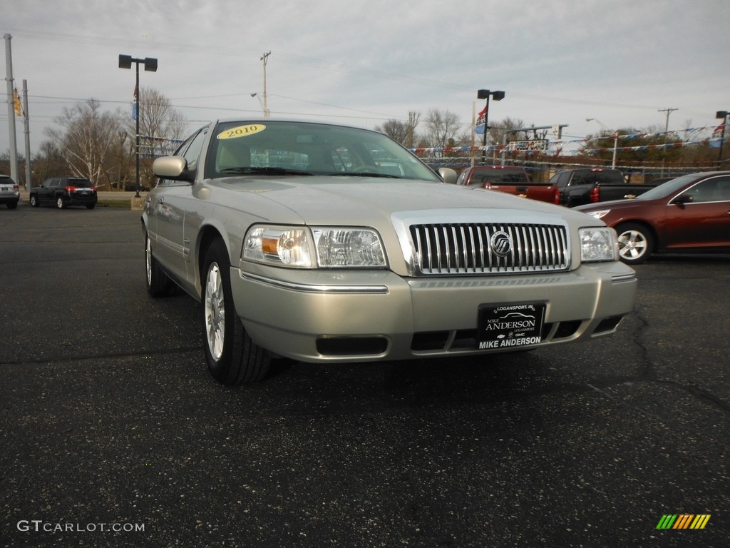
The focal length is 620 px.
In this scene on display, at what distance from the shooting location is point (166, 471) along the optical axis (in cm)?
234

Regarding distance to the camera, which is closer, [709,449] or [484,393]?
[709,449]

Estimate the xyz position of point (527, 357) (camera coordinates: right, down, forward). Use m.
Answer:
(1.04, 0.54, 3.94)

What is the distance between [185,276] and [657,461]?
9.34 feet

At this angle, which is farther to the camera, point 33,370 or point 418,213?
point 33,370

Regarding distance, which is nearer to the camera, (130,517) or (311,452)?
(130,517)

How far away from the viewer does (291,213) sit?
2703 mm

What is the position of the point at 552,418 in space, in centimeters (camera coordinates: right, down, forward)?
(89, 69, 293)

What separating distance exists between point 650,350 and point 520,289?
1.94m

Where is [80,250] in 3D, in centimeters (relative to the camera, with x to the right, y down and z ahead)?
(-463, -38, 1003)

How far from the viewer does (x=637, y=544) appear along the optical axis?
1917 millimetres

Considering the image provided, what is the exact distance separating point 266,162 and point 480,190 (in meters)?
1.37

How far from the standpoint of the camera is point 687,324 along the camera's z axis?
16.2 ft

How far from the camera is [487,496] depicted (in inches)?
86.7

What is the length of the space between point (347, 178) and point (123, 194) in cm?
4639

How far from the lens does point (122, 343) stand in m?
4.14

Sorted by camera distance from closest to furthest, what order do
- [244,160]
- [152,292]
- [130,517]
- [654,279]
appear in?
[130,517] → [244,160] → [152,292] → [654,279]

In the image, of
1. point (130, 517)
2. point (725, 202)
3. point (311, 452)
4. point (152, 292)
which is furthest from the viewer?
point (725, 202)

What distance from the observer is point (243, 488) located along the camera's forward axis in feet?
7.31

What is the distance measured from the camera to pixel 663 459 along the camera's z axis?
2496 mm

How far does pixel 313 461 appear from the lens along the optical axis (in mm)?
2453

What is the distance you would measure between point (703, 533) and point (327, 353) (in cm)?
148

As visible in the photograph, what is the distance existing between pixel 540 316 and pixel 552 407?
22.9 inches
